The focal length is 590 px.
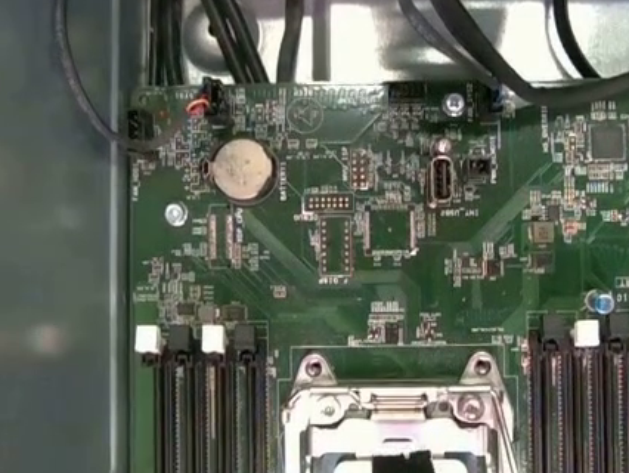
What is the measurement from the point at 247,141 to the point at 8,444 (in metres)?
0.11

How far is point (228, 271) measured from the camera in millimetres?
202

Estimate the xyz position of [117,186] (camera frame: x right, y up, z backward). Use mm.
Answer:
(-65, 17, -203)

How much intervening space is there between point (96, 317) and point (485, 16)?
0.17 meters

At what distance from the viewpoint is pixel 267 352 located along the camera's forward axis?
199 millimetres

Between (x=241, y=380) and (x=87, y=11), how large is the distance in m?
0.12

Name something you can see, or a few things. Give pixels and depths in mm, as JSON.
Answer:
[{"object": "green motherboard", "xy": [389, 219], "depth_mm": 197}]

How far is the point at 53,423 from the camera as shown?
163 mm

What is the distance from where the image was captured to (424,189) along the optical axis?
19.6 cm

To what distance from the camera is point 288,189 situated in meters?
0.20

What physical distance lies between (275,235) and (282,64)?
0.210 ft

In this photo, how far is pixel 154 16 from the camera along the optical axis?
0.22 meters

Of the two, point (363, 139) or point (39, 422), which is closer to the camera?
point (39, 422)

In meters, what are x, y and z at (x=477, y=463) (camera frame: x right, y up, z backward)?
(0.053, -0.073, -0.185)

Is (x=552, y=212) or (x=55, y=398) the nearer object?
(x=55, y=398)

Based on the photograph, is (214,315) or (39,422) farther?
(214,315)

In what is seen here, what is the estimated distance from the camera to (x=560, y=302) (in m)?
0.19

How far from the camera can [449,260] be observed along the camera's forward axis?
194mm
